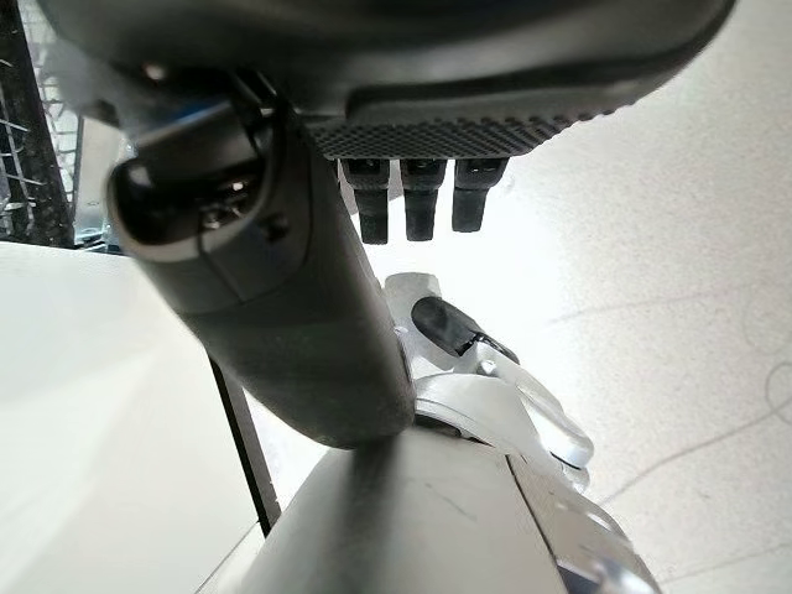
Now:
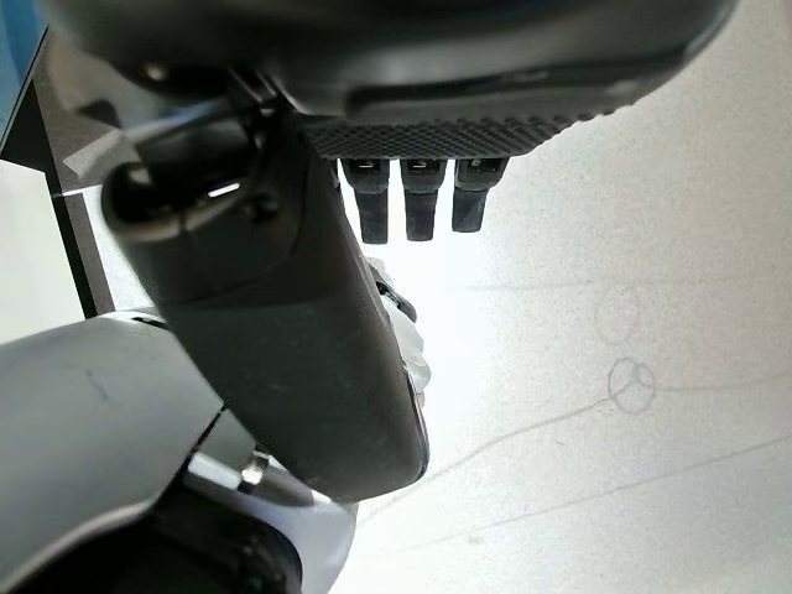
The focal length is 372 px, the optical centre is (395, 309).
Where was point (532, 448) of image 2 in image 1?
[681, 478]
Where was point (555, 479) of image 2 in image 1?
[713, 511]
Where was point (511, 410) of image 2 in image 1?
[650, 436]
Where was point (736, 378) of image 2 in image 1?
out of view
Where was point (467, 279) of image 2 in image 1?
[578, 298]
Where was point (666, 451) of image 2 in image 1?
out of view
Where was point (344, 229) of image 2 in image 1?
on the gripper
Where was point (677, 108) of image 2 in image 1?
out of view
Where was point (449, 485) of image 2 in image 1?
hidden
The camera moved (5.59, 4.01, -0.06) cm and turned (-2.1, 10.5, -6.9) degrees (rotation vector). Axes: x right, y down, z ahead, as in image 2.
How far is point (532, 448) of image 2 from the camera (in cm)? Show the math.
Same point in image 1: (681, 478)
Lens distortion: small
Corrected for the turn = (681, 478) rotated by (2.1, -10.5, 6.9) degrees = (564, 470)
Parallax in x = 564 − 532 = 32 px
Pixels from centre = 564 − 395 = 169 px
Depth = (focal length × move right − pixels from centre × move ahead) / parallax = (372 × 5.59 − 169 × (-0.06)) / 32 = (2079.48 − (-10.14)) / 32 = 2089.62 / 32 = 65.3 cm
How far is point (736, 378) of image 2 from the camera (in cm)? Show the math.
Same point in image 1: out of view, so can't triangulate
Depth by eye ≈ 65.0 cm
